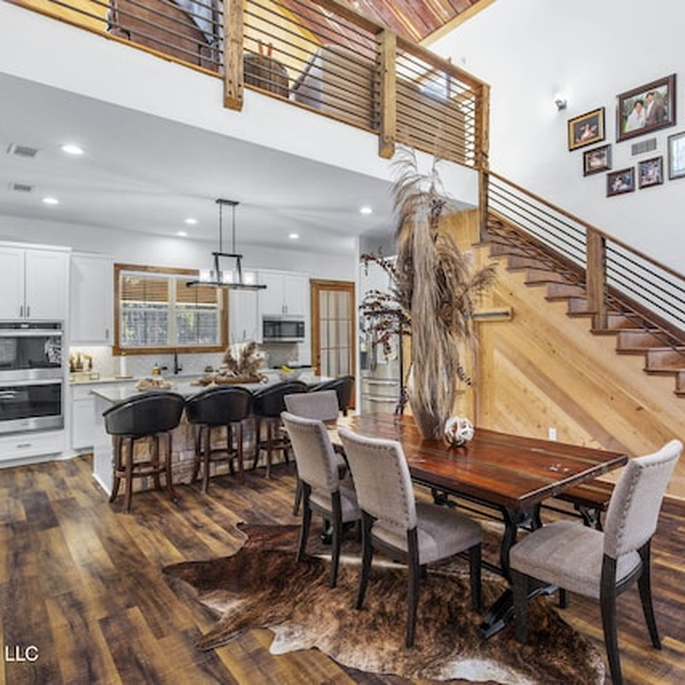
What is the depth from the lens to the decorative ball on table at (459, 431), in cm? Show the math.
Edge pixels: (459, 415), (459, 447)
Actual size across the line of sight ~ 17.7 cm
Size in the image = 447 - 415 = 32 px
Focal length ~ 490 px
Distance from the camera = focal length * actual size / size in the image = 490 * 17.7 / 32 = 271.0 cm
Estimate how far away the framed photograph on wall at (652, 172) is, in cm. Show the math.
Edge pixels: (650, 158), (650, 187)
Actual size across the line of sight ~ 31.5 cm
Size in the image = 187 - 158 = 29 px
Distance from the camera = focal length * actual size / size in the image = 490 * 31.5 / 29 = 532.2 cm
